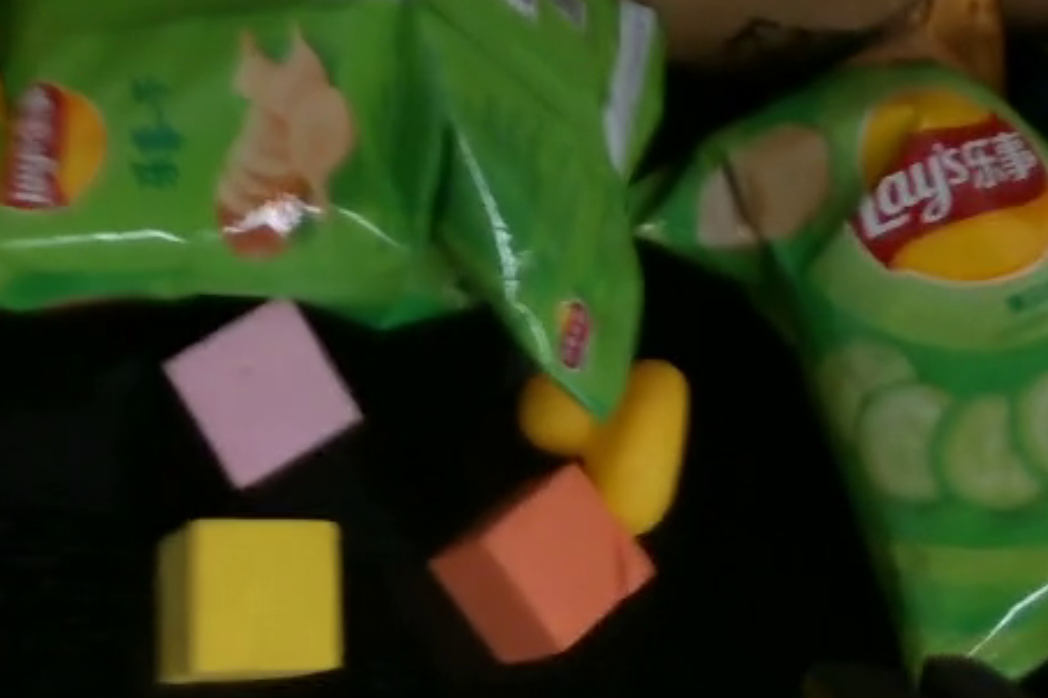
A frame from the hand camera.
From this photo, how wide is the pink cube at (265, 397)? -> 3.9 cm
